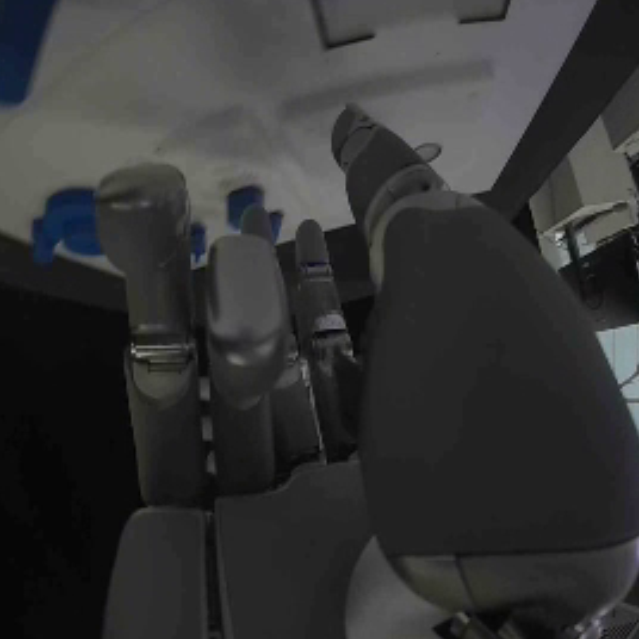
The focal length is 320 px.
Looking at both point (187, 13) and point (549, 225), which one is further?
point (549, 225)

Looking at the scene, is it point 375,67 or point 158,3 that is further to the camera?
point 375,67

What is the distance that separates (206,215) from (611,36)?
282mm

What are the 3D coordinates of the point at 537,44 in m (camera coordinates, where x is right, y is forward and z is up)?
(0.107, 0.111, 0.111)

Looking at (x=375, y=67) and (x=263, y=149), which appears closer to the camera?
(x=375, y=67)

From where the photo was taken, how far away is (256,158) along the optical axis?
17.4 cm

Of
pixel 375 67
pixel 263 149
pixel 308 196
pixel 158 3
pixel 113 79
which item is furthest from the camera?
pixel 308 196

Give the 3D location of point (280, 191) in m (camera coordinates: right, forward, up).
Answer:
(-0.028, 0.211, 0.069)

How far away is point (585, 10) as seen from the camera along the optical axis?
8.8 cm

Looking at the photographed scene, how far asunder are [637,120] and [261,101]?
115.8cm

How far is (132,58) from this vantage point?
9.5 cm

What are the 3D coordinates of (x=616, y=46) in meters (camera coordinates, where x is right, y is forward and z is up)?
(0.173, 0.105, 0.128)

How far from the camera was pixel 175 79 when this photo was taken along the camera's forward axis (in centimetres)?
11.3

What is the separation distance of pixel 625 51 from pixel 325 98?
0.194m

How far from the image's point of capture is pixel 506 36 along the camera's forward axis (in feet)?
0.356

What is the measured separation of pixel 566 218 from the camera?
3.737ft

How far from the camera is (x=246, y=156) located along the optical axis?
0.170m

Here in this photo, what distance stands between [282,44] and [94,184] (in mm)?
134

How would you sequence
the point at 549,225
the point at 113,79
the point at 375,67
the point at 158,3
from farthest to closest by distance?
the point at 549,225
the point at 375,67
the point at 113,79
the point at 158,3

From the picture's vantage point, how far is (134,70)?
10.1 cm

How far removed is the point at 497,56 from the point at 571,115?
119mm

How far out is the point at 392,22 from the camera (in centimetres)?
8.6

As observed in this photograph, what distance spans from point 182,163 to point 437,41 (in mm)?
140
